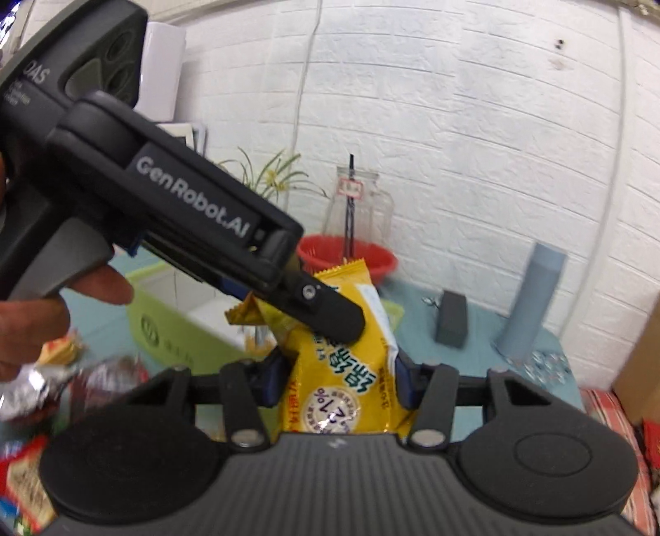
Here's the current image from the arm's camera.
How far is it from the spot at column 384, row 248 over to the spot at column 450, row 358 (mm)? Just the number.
287
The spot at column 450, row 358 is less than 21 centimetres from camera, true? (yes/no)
No.
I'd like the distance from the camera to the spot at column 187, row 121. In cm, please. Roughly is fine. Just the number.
75
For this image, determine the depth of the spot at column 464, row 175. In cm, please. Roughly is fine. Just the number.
53
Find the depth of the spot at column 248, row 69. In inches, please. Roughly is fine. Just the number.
25
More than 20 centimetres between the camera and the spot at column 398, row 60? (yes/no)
Yes.
